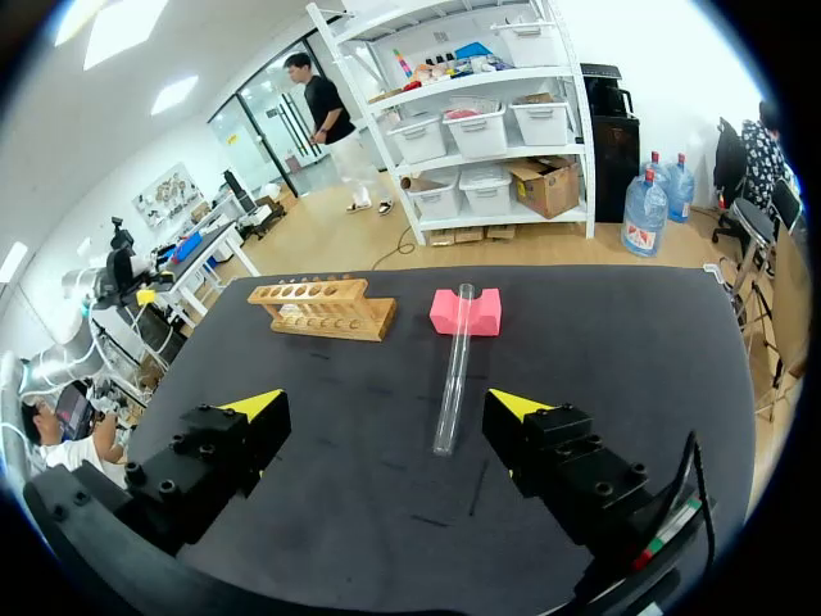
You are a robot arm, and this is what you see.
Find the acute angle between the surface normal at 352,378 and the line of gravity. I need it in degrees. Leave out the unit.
0

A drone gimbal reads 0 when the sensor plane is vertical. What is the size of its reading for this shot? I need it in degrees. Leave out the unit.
45

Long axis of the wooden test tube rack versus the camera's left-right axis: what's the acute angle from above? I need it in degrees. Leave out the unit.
15

